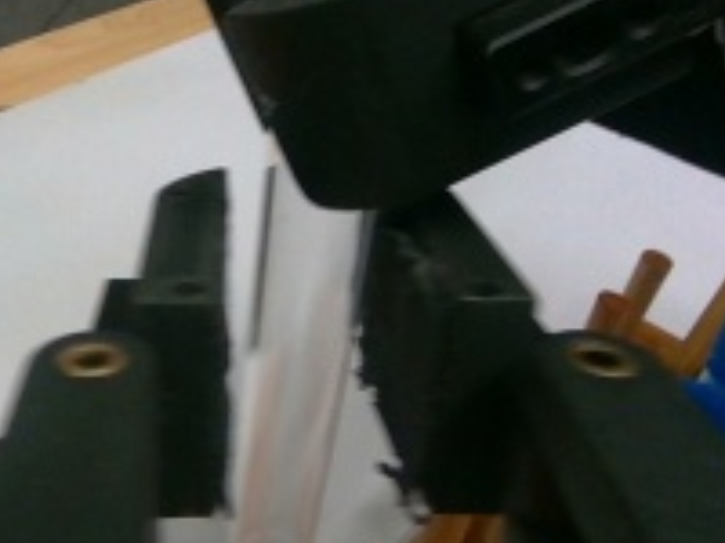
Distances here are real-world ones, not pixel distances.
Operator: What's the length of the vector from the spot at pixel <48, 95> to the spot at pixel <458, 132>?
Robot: Measured point to point, the spot at pixel <48, 95> and the spot at pixel <458, 132> are 403 mm apart.
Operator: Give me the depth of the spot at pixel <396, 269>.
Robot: The camera depth at the spot at pixel <396, 269> is 81 mm.
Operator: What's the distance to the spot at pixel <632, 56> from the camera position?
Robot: Along the camera's viewing axis, the spot at pixel <632, 56> is 76 mm out.
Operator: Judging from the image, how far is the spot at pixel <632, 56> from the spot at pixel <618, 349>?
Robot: From the spot at pixel <632, 56> to the spot at pixel <618, 349> it is 27 mm.
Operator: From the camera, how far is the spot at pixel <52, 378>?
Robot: From the viewpoint of this photo, the spot at pixel <52, 378> is 65 mm away.
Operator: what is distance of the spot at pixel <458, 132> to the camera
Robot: In camera coordinates, the spot at pixel <458, 132> has a depth of 79 mm.
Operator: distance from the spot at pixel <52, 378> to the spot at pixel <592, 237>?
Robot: The vector from the spot at pixel <52, 378> to the spot at pixel <592, 237> has a length of 369 mm.
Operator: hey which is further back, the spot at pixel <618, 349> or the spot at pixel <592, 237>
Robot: In this photo, of the spot at pixel <618, 349> and the spot at pixel <592, 237>, the more distant one is the spot at pixel <592, 237>.
